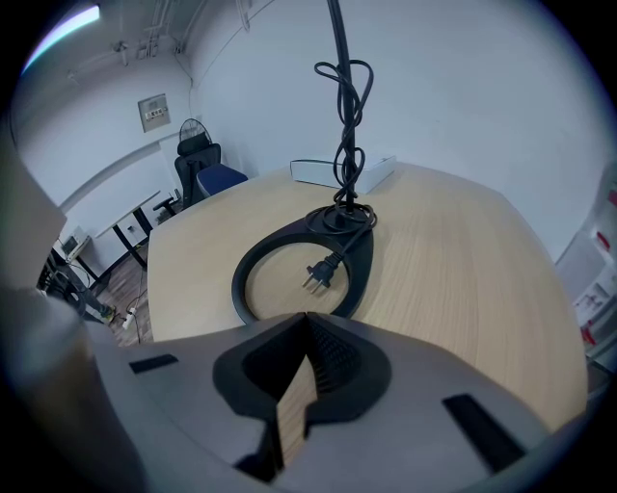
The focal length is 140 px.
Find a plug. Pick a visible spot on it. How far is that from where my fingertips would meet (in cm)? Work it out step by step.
Where the fingertips would meet: pixel (300, 311), depth ~ 10.7 cm
Plug: pixel (322, 271), depth ~ 14.9 cm
Ahead = object depth - fingertip depth = 14.9 - 10.7 = 4.2 cm
Right of the fingertips ~ 2.1 cm
Down from the fingertips ~ -2.4 cm
Straight-line distance = sqrt(ahead**2 + right**2 + down**2) = sqrt(4.2**2 + 2.1**2 + (-2.4)**2) = 5.3 cm
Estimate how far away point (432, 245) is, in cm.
18.2
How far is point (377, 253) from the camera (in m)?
0.185
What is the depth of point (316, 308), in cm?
13.6
